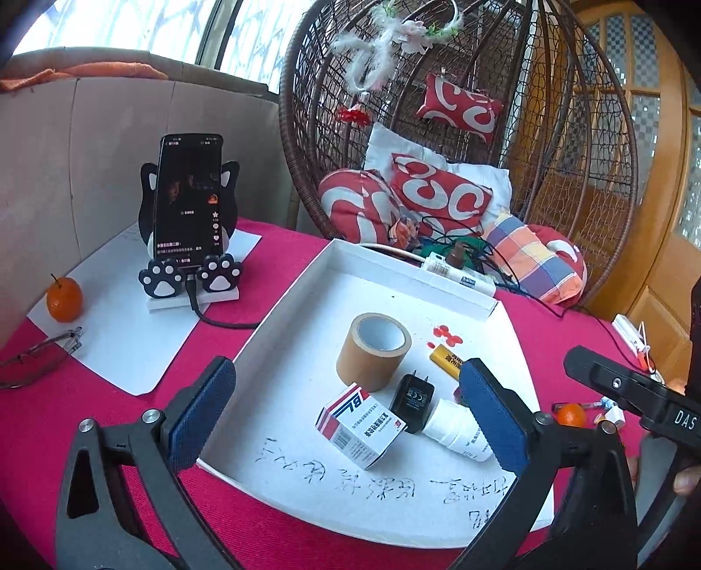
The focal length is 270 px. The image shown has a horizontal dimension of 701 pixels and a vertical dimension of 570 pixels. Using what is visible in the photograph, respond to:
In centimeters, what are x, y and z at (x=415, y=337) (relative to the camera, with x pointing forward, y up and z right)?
(29.1, -5.7, 7.6)

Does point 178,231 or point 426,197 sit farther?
point 426,197

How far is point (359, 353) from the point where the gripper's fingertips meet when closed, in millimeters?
65

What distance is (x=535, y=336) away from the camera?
1.177 feet

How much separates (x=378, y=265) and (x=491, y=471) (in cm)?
27.8

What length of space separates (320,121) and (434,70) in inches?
21.61

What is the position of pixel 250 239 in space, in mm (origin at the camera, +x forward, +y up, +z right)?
(374, 69, -141)

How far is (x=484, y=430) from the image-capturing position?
0.078 m

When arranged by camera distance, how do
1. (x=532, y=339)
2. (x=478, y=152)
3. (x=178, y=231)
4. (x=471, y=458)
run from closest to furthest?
1. (x=471, y=458)
2. (x=178, y=231)
3. (x=532, y=339)
4. (x=478, y=152)

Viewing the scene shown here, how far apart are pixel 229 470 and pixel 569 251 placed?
2.456 ft

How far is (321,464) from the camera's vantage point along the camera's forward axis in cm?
15.3

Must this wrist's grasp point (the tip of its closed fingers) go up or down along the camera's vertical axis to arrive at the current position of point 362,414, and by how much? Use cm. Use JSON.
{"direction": "down", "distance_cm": 4.8}

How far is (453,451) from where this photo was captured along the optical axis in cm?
17.9

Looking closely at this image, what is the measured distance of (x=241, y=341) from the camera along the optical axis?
225mm

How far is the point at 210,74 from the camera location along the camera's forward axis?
36.2 cm

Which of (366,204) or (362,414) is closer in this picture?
(362,414)

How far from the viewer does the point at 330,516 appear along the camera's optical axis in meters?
0.122

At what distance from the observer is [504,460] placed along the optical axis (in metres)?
0.062

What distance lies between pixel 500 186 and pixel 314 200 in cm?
76.8

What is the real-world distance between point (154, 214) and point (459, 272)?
422mm

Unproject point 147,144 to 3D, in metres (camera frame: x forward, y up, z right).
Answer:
(0.278, 0.213, -0.298)

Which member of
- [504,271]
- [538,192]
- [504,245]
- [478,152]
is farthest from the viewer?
[478,152]

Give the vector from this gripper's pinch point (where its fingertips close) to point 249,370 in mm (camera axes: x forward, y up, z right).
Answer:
(53, -27, -72)

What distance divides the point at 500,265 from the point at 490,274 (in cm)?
6.1

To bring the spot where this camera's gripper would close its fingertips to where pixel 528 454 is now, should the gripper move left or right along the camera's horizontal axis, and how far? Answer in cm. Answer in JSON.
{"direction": "right", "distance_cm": 5.2}

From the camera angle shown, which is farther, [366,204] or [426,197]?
[426,197]

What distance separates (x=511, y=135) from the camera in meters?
0.830
